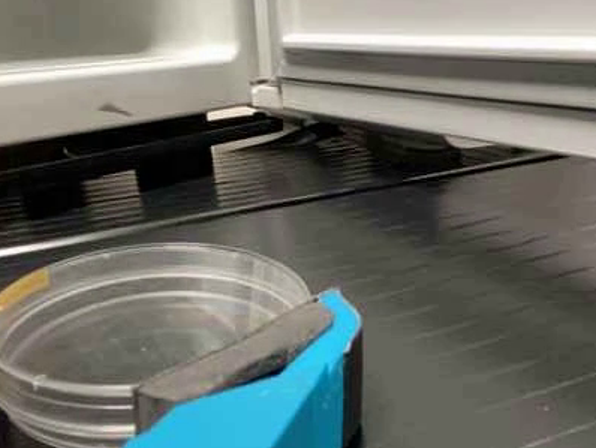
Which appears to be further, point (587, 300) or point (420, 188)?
point (420, 188)

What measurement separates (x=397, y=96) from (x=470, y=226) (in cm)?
8.7

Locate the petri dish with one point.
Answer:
[132,315]

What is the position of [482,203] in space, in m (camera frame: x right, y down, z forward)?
(0.099, -0.011, 0.357)

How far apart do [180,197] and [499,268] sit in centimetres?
20.9

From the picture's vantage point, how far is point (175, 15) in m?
0.517

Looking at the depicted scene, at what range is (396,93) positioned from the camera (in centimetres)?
36.6

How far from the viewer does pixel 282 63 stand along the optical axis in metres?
0.454

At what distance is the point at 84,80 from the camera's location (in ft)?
1.322

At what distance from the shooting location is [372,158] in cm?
47.3

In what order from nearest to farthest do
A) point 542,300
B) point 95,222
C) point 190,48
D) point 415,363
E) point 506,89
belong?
point 415,363, point 542,300, point 506,89, point 95,222, point 190,48

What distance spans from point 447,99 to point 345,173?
0.114 m

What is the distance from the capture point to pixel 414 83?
13.81 inches

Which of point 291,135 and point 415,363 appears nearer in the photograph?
point 415,363

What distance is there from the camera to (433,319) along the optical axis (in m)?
0.233

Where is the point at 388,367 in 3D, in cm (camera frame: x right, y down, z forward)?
(2.8, 4.4, 20.5)

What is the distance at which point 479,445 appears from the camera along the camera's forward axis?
0.166 m

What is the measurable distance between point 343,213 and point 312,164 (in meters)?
0.118
